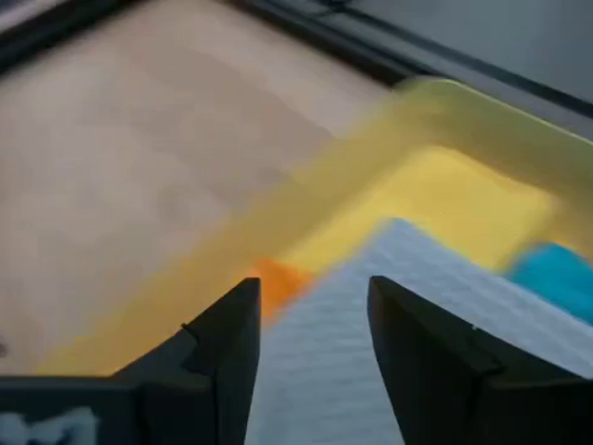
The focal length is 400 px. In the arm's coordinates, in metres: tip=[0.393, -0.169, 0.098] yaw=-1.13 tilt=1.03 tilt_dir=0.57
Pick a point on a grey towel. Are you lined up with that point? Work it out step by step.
Grey towel: at (341, 340)
Where the gripper would land if it went straight down: (328, 343)
Gap right in the picture: about 0.005 m
Gap up in the picture: about 0.001 m
Picture right, in the arm's axes = (cos(yaw), sin(yaw)) = (cos(-1.13), sin(-1.13)) = (0.427, -0.904)
Picture up, in the arm's axes = (-sin(yaw), cos(yaw)) = (0.904, 0.427)
Move = gap right * picture right + gap up * picture up = 0.005 * (0.427, -0.904) + 0.001 * (0.904, 0.427) = (0.003, -0.004) m
Target = tip + move = (0.393, -0.169) + (0.003, -0.004) = (0.396, -0.173) m
Distance to move = sqrt(0.003^2 + (-0.004)^2) = 0.005 m
Lined up (within 0.02 m)? 0.005 < 0.02, so yes
